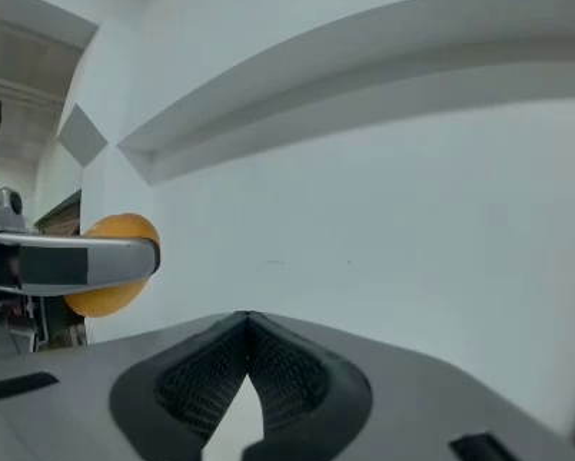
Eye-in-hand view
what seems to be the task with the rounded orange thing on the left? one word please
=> grasping
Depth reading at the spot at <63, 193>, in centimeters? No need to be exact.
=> 123cm
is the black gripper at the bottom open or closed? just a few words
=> closed, tips touching
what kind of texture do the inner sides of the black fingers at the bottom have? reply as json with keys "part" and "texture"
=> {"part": "inner sides of the black fingers", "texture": "grid-like bumps"}
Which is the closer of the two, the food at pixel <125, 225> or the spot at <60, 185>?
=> the food at pixel <125, 225>
